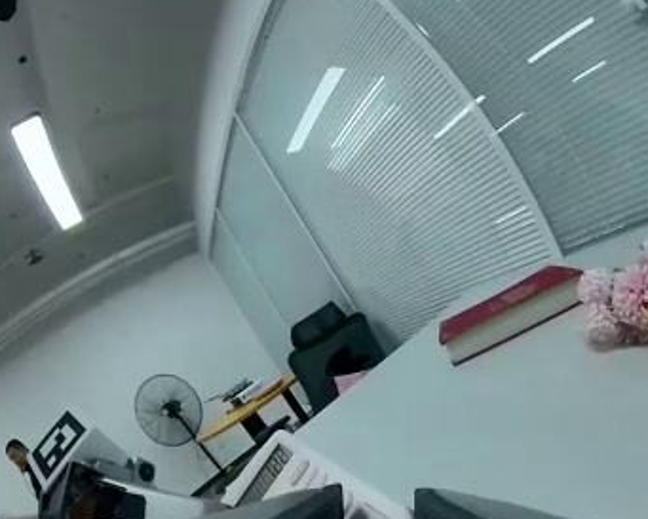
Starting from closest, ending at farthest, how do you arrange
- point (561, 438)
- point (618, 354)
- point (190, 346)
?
point (561, 438)
point (618, 354)
point (190, 346)

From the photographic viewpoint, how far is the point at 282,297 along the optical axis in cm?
252.2

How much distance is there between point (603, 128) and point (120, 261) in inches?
160.55

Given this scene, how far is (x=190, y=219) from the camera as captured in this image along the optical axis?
3730 millimetres

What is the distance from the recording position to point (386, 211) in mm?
1263

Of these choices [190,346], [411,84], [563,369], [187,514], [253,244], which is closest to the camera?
[187,514]

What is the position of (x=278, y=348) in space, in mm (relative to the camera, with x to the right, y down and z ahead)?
(-549, 1005, 3224)

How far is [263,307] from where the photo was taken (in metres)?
3.03

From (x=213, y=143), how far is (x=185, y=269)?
2.02m

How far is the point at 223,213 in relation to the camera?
2.86 m

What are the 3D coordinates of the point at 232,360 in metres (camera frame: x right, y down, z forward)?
(-1.194, 1.221, 3.483)

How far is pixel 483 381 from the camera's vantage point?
34.4 cm

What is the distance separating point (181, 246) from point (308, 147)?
3.07 m

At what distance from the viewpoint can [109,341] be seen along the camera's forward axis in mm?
3137

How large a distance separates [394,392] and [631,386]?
1.354 feet

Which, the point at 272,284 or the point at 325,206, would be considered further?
the point at 272,284

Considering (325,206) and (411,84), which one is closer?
(411,84)

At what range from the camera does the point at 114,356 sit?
308.1cm

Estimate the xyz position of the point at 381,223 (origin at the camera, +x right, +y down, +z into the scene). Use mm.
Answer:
(252, -168, 1310)

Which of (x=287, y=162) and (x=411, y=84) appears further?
(x=287, y=162)

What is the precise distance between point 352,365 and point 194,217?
3049 mm

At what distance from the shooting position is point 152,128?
2.93 metres

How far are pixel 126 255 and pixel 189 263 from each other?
834 millimetres
